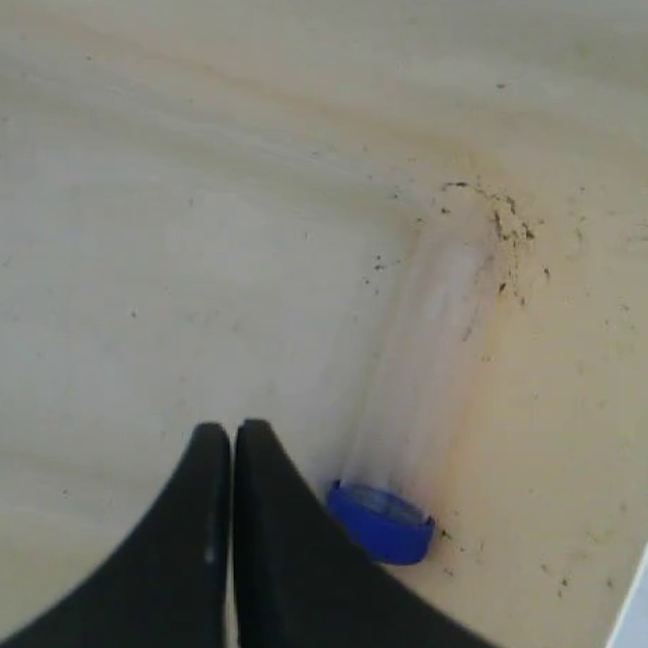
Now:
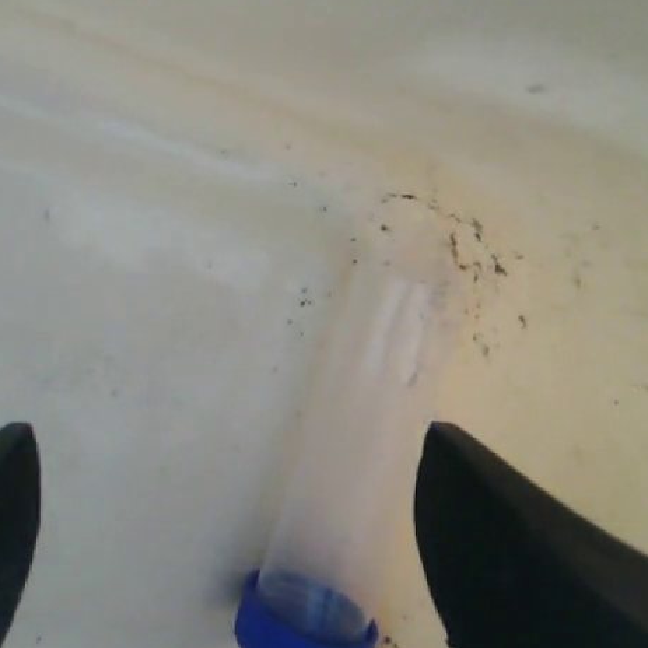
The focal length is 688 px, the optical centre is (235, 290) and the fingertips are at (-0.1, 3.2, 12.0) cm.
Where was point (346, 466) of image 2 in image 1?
[409, 397]
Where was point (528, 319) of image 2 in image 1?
[550, 271]
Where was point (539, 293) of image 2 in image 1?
[556, 249]
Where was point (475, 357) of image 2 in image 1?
[515, 308]
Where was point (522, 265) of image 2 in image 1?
[544, 228]
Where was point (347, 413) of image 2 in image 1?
[412, 355]
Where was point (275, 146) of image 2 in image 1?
[354, 147]
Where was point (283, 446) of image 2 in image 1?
[361, 380]
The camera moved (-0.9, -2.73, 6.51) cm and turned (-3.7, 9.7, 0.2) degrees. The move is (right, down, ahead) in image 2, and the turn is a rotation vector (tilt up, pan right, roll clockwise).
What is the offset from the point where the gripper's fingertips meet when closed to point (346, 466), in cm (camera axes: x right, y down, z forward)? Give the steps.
In image 1: (409, 397)
Lens distortion: small
With the camera's turn undone = (409, 397) rotated by (3.7, -9.7, -0.2) degrees = (288, 349)
Disparity in y = 349 - 466 = -117 px
Pixels from centre = 349 - 290 = 59 px
Depth = (focal length * move down - pixels from centre * move ahead) / disparity = (688 * (-2.73) - 59 * 6.51) / (-117) = (-1878.24 - 384.09) / (-117) = -2262.33 / (-117) = 19.3 cm
Right of the camera = (x - centre x) * depth / focal length = (346 - 235) * 19.3 / 688 = 3.1 cm
Down from the camera = (y - centre y) * depth / focal length = (466 - 290) * 19.3 / 688 = 4.9 cm
From the fingertips = (right, down, depth) - fingertips = (3.1, 4.9, 19.3) - (-0.1, 3.2, 12.0) = (3.2, 1.7, 7.3) cm
Is that point where the fingertips would close? no
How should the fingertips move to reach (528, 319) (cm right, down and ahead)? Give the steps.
In image 1: (550, 271)
Lens distortion: small
With the camera's turn undone = (550, 271) rotated by (3.7, -9.7, -0.2) degrees = (419, 228)
Disparity in x = 419 - 528 = -109 px
Pixels from centre = 419 - 235 = 184 px
Depth = (focal length * move right - pixels from centre * move ahead) / disparity = (688 * (-0.9) - 184 * 6.51) / (-109) = (-619.2 - 1197.84) / (-109) = -1817.04 / (-109) = 16.7 cm
Right of the camera = (x - centre x) * depth / focal length = (528 - 235) * 16.7 / 688 = 7.1 cm
Down from the camera = (y - centre y) * depth / focal length = (319 - 290) * 16.7 / 688 = 0.7 cm
From the fingertips = (right, down, depth) - fingertips = (7.1, 0.7, 16.7) - (-0.1, 3.2, 12.0) = (7.2, -2.5, 4.7) cm
Is that point where the fingertips would close? no
